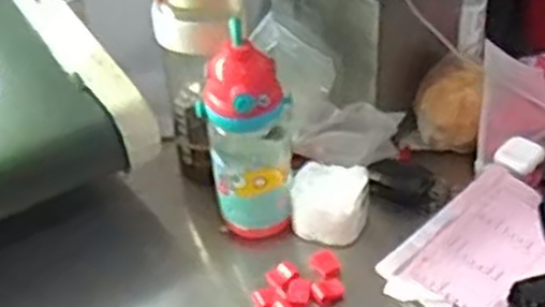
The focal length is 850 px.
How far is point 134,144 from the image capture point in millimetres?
852

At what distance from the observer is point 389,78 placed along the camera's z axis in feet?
2.99

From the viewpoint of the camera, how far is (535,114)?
922 millimetres

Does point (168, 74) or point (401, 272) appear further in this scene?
point (168, 74)

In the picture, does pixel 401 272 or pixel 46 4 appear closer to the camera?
pixel 401 272

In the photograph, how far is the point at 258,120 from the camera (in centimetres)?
81.1

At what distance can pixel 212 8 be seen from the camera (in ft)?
2.72

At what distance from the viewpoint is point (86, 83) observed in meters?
0.87

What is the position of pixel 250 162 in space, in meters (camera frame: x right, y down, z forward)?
(-0.020, 0.009, 0.832)

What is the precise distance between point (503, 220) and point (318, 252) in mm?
188

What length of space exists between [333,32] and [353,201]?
0.19m

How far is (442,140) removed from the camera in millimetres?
928

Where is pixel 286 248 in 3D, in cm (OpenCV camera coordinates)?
(1.5, 9.8, 87.9)

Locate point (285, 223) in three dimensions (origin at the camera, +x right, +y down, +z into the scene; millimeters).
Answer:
(14, 72, 880)

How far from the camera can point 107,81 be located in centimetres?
86.9

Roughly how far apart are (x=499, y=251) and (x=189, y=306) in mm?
304

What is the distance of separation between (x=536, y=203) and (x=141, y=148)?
39.5 centimetres

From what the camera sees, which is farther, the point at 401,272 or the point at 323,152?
the point at 323,152

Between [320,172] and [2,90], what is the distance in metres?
0.31

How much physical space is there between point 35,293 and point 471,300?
16.32 inches

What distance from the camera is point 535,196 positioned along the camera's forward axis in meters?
0.84
